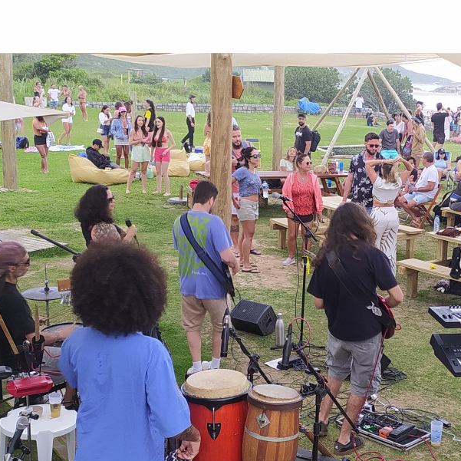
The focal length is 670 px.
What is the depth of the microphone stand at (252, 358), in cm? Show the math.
Edges: (230, 327), (273, 383)
Actual span across the line of sight ≈ 41.7 cm
Span in the image = √((273 − 230)² + (383 − 327)²) = 71 px
Distance from the camera = focal length × actual span / span in the image = 670 × 41.7 / 71 = 393.5 cm
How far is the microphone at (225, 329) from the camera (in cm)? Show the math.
Edges: (227, 309), (224, 357)
Actual span across the line of sight ≈ 30.2 cm
Span in the image = √((227 − 224)² + (357 − 309)²) = 48 px
Distance from the camera = focal length × actual span / span in the image = 670 × 30.2 / 48 = 421.5 cm
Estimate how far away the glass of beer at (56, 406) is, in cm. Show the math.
Edges: (54, 391), (57, 417)
Actual span across the line of sight ≈ 16.9 cm
Span in the image = √((57 − 54)² + (417 − 391)²) = 26 px
Distance from the camera = focal length × actual span / span in the image = 670 × 16.9 / 26 = 435.5 cm
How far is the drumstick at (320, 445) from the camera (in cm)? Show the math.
Edges: (299, 424), (329, 457)
Actual span across the line of sight ≈ 28.8 cm
Span in the image = √((329 − 299)² + (457 − 424)²) = 45 px
Distance from the camera = focal length × actual span / span in the image = 670 × 28.8 / 45 = 428.8 cm
